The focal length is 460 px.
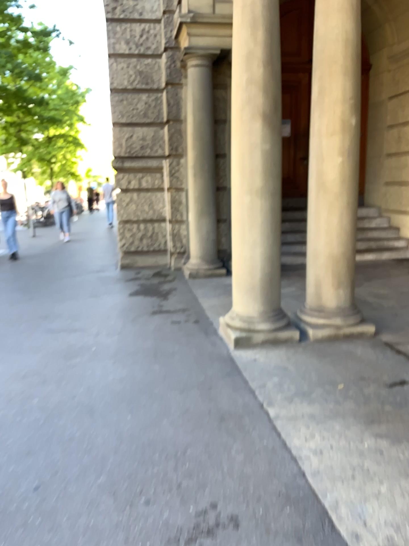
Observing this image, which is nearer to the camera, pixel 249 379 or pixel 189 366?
pixel 249 379

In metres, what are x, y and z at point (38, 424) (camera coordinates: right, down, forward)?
(-1.00, 0.91, 2.75)

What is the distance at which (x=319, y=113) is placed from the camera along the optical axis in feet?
12.3

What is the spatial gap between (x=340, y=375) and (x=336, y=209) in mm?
1390

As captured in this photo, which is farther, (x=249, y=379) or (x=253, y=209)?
(x=253, y=209)

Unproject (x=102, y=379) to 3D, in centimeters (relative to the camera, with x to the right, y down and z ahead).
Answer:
(-75, 78, 333)

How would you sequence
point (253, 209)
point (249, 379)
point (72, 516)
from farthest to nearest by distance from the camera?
point (253, 209), point (249, 379), point (72, 516)

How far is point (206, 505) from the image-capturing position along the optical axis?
6.50ft

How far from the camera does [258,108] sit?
360cm

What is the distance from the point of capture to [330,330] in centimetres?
392

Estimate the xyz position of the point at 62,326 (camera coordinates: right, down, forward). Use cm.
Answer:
(-144, 55, 459)

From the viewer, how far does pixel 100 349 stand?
3.93m

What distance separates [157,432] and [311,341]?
176 centimetres

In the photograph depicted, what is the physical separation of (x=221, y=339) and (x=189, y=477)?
6.32 ft

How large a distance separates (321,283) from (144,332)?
5.52 ft

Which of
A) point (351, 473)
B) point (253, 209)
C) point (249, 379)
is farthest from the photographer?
point (253, 209)

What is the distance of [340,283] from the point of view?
3947 millimetres

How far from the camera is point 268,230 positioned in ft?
12.5

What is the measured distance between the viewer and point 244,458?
2.30 metres

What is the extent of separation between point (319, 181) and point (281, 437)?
7.29 feet

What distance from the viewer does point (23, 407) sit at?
297cm

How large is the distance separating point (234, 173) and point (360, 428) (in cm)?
212

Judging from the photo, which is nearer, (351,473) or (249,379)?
(351,473)
